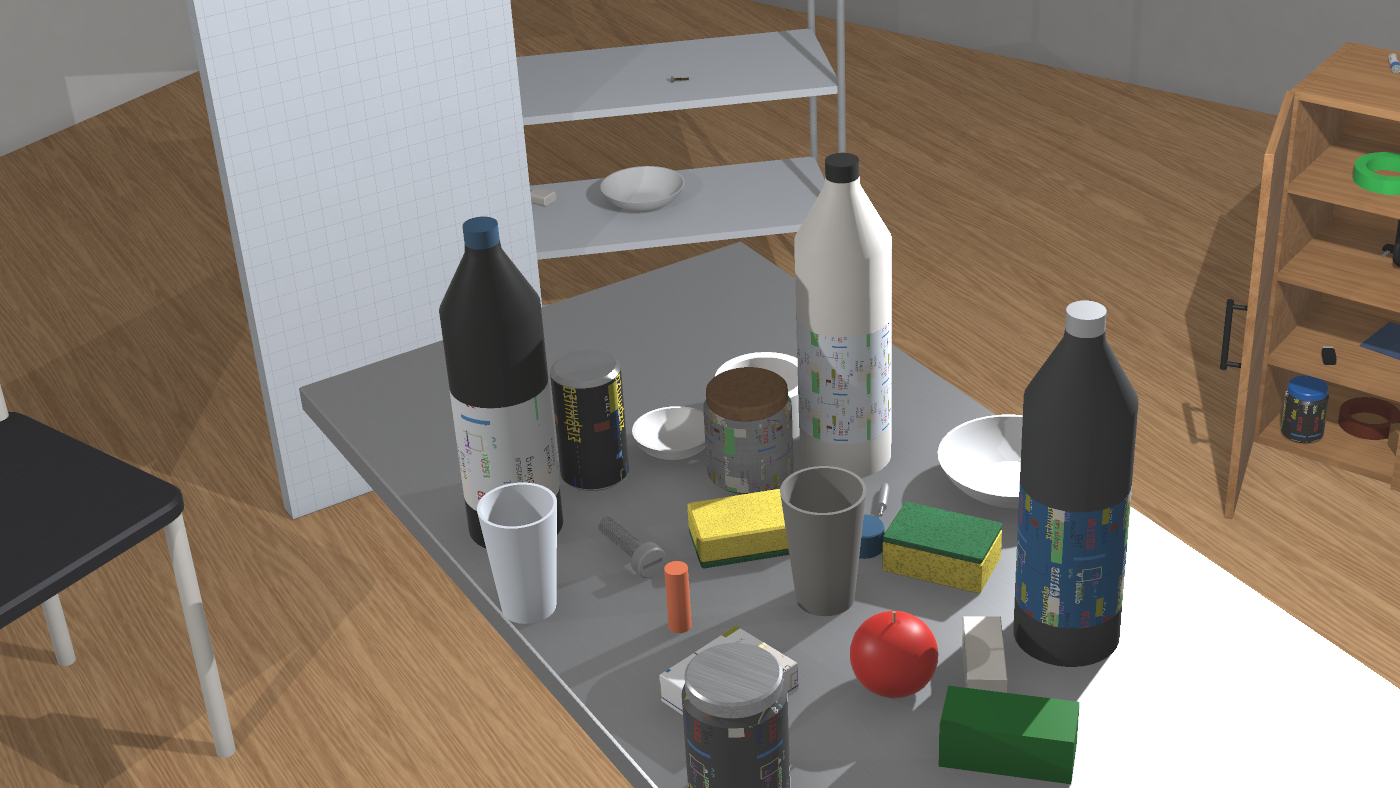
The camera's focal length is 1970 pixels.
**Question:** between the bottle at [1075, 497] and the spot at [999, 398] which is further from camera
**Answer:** The spot at [999, 398]

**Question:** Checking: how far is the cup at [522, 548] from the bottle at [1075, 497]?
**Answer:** 0.5 meters

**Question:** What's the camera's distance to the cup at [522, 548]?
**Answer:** 1.6 meters

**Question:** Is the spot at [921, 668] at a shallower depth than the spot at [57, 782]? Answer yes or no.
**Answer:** Yes

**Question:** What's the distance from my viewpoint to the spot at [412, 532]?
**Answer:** 1.9 meters

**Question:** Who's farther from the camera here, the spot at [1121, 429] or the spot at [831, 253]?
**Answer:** The spot at [831, 253]

